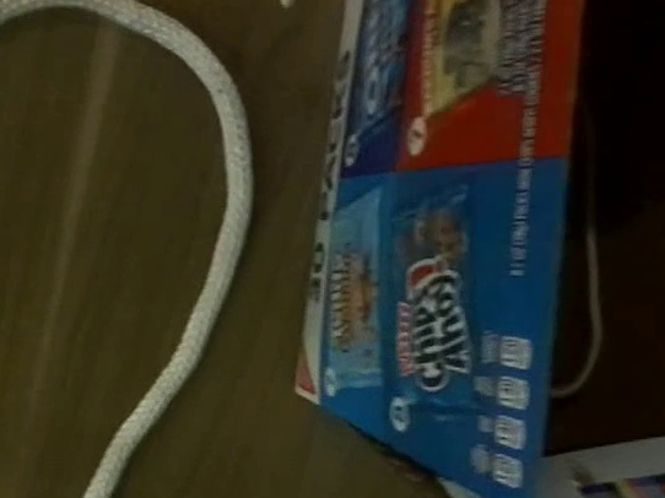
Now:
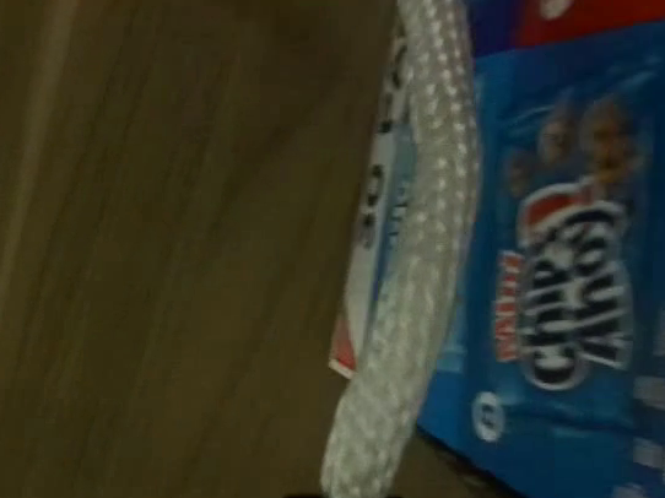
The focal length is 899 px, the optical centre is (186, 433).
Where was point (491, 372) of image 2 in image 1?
[398, 383]
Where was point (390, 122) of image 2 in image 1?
[327, 213]
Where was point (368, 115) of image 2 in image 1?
[312, 208]
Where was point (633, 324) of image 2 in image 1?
[470, 345]
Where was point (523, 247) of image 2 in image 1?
[409, 299]
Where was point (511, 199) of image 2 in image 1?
[401, 267]
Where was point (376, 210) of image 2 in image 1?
[320, 275]
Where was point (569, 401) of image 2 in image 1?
[442, 397]
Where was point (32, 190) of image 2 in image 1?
[69, 266]
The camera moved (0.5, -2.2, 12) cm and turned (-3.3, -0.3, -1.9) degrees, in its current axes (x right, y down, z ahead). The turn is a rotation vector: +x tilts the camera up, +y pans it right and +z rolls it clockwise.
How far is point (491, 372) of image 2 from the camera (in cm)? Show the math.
In image 1: (398, 383)
Lens distortion: small
Corrected for the turn = (398, 383) rotated by (3.3, 0.3, 1.9) degrees = (406, 338)
Disparity in x = 406 - 491 = -85 px
Pixels from centre = 406 - 186 = 220 px
Depth = (focal length * move right - pixels from centre * move ahead) / disparity = (899 * 0.5 - 220 * 12) / (-85) = (449.5 - 2640) / (-85) = -2190.5 / (-85) = 25.8 cm
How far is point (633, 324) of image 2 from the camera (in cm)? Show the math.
In image 1: (470, 345)
Lens distortion: small
Corrected for the turn = (470, 345) rotated by (3.3, 0.3, 1.9) degrees = (481, 302)
Disparity in x = 481 - 633 = -152 px
Pixels from centre = 481 - 186 = 295 px
Depth = (focal length * move right - pixels from centre * move ahead) / disparity = (899 * 0.5 - 295 * 12) / (-152) = (449.5 - 3540) / (-152) = -3090.5 / (-152) = 20.3 cm
